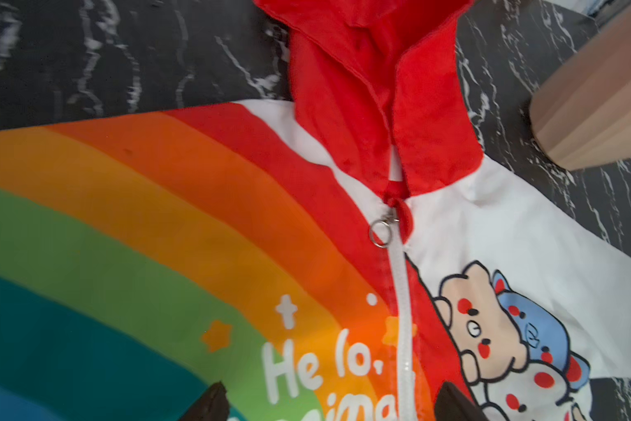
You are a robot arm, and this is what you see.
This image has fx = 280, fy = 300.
If paint floods the photo upward from the bottom, does the jacket at (x=308, y=253) stay clear of it longer than the hood at (x=372, y=66)?
No.
When packing items in order from the camera's right side to its left side, would the gripper be packed after the zip at (x=393, y=244)?
Yes.
